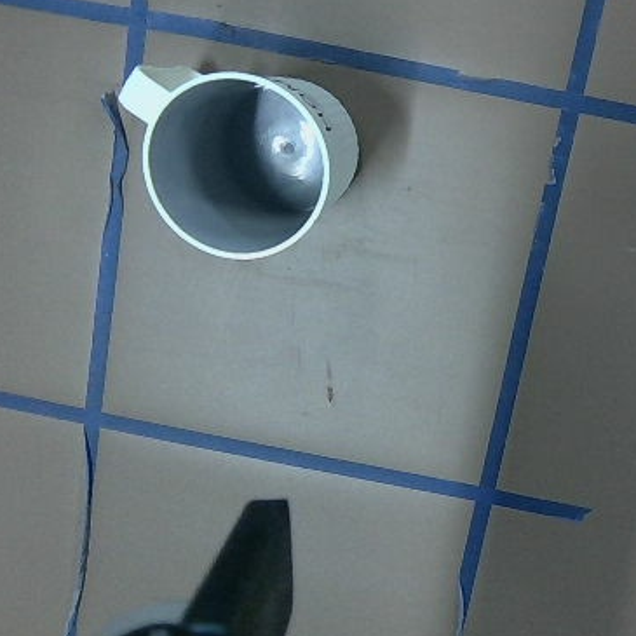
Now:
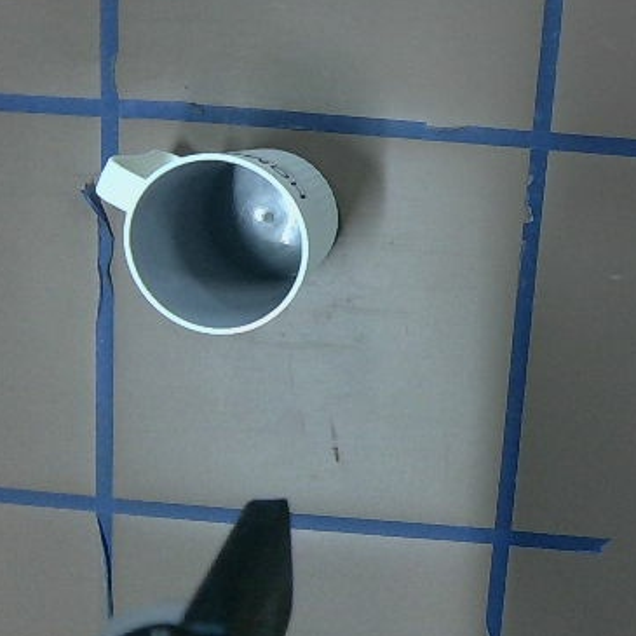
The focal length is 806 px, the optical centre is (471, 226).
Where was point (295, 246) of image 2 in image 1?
[311, 181]
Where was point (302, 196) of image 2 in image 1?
[327, 128]
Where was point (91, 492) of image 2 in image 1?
[80, 404]
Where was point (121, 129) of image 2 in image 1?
[147, 41]
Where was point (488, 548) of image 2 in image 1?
[470, 504]
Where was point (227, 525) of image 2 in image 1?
[213, 452]
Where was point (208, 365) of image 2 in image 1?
[210, 290]
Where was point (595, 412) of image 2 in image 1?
[593, 382]
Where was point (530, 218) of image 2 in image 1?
[552, 180]
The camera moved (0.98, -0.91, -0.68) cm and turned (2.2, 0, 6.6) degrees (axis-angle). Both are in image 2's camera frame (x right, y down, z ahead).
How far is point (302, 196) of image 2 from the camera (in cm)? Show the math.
In image 1: (327, 128)
Lens distortion: small
With the camera's turn undone = (327, 128) rotated by (-2.2, 0, -6.6) degrees = (319, 176)
Disparity in y = 176 - 196 = -20 px
Pixels from centre = 176 - 226 = -50 px
Depth = (focal length * move down - pixels from centre * move ahead) / disparity = (806 * (-0.91) - (-50) * (-0.68)) / (-20) = (-733.46 - 34) / (-20) = -767.46 / (-20) = 38.4 cm
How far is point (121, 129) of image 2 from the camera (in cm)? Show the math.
In image 1: (147, 41)
Lens distortion: small
With the camera's turn undone = (147, 41) rotated by (-2.2, 0, -6.6) degrees = (132, 111)
Disparity in y = 111 - 129 = -18 px
Pixels from centre = 111 - 226 = -115 px
Depth = (focal length * move down - pixels from centre * move ahead) / disparity = (806 * (-0.91) - (-115) * (-0.68)) / (-18) = (-733.46 - 78.2) / (-18) = -811.66 / (-18) = 45.1 cm
